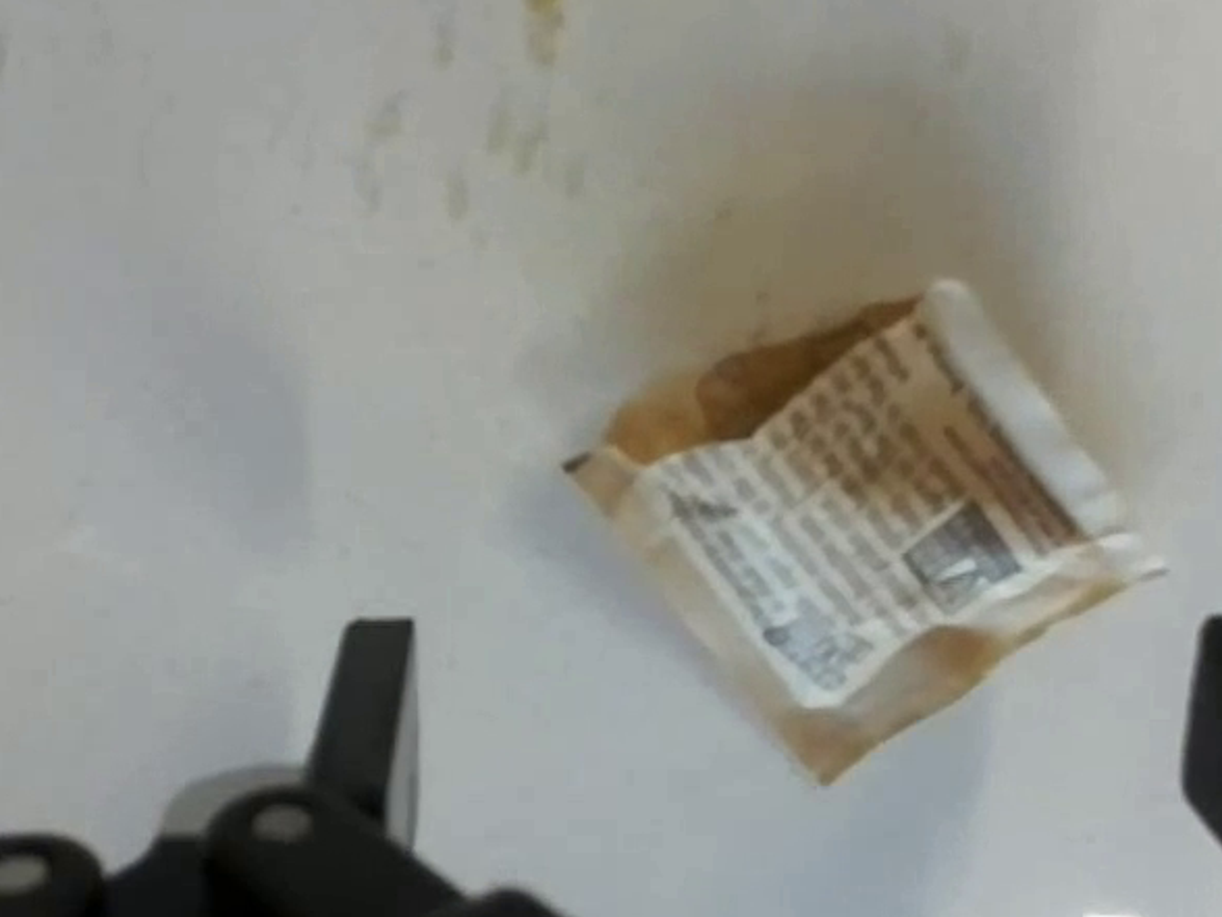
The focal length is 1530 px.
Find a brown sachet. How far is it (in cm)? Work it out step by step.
Position in the image: (859, 531)
Edge pixels: (684, 622), (1044, 390)
Size in pixels = sqrt((1044 - 684)^2 + (622 - 390)^2) = 428 px
Real size ≈ 4.8 cm
Distance from the camera = focal length * real size / size in pixels = 1530 * 4.8 / 428 = 17.2 cm
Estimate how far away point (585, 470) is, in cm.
16.7
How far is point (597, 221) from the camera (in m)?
0.169
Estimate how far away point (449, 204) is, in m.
0.168
